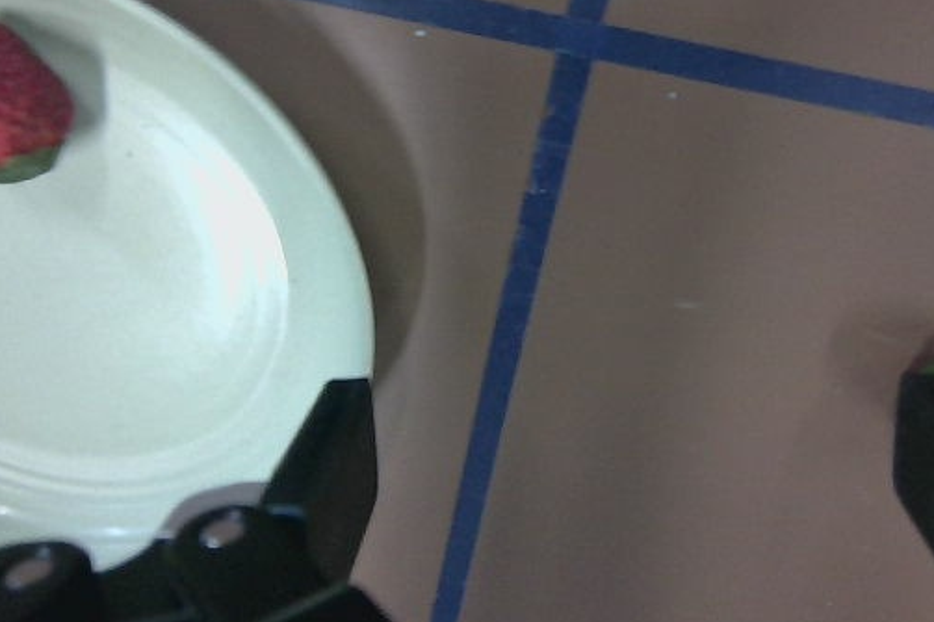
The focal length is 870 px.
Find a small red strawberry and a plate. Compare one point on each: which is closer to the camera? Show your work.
Small red strawberry: at (17, 106), depth: about 20.7 cm
Plate: at (166, 292), depth: about 24.9 cm
Compare the depths: 20.7 < 24.9
Closer: small red strawberry
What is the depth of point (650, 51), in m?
0.226
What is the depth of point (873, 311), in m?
0.257
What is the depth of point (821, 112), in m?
0.232
